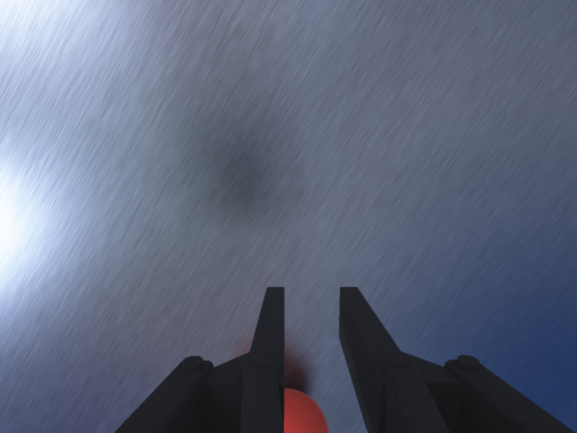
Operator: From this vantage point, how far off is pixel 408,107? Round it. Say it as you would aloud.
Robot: Nine inches
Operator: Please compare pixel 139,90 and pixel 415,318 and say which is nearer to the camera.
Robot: Pixel 139,90
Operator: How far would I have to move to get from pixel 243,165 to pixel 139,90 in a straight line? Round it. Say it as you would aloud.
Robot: Three inches
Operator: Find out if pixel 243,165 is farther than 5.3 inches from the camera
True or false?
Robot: True
